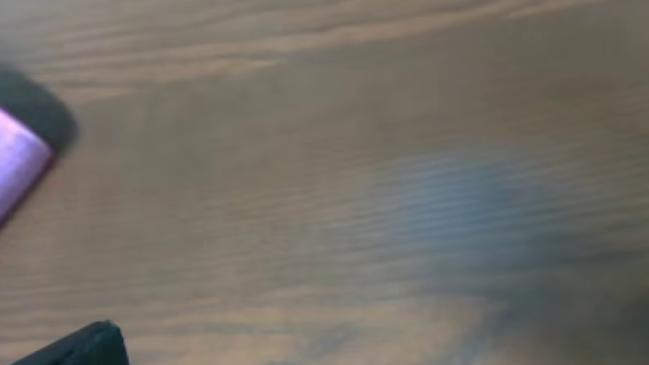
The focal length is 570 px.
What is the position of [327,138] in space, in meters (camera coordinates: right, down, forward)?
(0.003, -0.026, 0.333)

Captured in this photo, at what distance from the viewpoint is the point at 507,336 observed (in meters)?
0.253

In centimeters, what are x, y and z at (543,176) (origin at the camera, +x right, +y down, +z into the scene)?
(11.5, -0.3, 28.3)

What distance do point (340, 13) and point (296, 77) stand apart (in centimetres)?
5.8

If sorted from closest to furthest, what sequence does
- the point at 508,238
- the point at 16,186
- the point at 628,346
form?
the point at 628,346 < the point at 508,238 < the point at 16,186

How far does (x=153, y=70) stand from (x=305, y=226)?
171 mm

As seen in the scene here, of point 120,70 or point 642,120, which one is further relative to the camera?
point 120,70

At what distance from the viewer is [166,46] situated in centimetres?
40.8

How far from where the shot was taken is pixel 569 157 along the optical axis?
0.284 metres

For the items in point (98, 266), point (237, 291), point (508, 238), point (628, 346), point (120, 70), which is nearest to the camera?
point (628, 346)

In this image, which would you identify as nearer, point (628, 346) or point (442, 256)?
point (628, 346)

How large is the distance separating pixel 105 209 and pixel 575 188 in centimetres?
26.8

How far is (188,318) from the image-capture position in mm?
304

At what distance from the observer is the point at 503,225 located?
10.93 inches

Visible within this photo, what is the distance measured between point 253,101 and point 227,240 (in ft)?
0.307

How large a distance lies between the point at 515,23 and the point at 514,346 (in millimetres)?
195

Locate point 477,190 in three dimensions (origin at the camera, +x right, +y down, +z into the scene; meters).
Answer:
(0.081, 0.004, 0.290)

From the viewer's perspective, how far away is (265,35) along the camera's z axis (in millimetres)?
387

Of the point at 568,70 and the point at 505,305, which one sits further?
the point at 568,70

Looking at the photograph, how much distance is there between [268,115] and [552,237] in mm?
182

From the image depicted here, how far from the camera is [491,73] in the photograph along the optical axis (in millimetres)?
322

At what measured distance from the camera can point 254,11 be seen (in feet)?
1.316

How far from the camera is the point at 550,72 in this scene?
31.1 centimetres
